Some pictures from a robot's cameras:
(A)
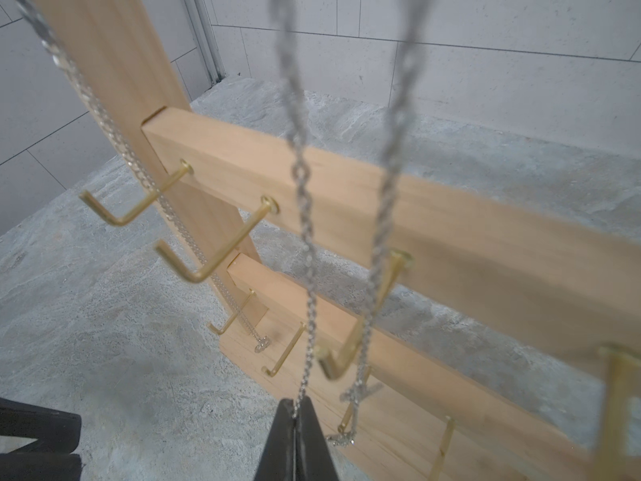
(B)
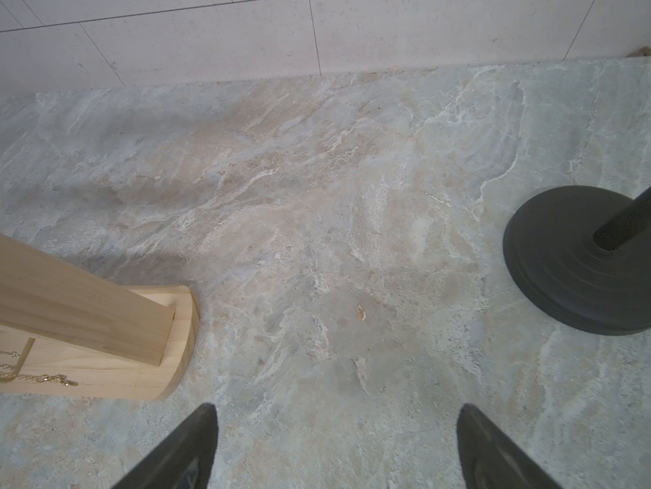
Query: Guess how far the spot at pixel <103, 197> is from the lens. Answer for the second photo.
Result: Maybe 0.339m.
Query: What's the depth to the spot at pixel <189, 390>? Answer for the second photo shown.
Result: 0.217m or so.
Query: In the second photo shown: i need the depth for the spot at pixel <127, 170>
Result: About 0.355m.
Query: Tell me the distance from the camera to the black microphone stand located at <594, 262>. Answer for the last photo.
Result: About 0.188m from the camera.
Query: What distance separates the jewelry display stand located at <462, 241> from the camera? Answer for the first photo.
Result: 0.058m from the camera.
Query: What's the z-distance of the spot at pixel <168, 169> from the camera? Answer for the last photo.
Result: It's roughly 0.342m from the lens.
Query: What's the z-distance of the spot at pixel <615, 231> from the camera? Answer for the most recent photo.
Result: It's 0.176m away.
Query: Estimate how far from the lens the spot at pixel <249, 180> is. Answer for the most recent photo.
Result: 0.311m, roughly.
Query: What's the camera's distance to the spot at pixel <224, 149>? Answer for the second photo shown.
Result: It's about 0.341m away.
